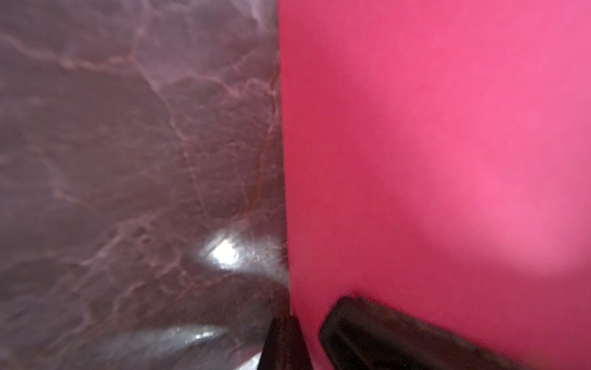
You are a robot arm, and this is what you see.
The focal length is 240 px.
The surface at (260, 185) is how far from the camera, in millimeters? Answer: 71 millimeters
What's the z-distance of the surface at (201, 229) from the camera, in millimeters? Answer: 62 millimeters
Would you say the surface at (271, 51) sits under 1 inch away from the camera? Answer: no
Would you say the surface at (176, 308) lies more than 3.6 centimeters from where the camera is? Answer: yes
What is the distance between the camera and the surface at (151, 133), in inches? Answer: 1.9 inches
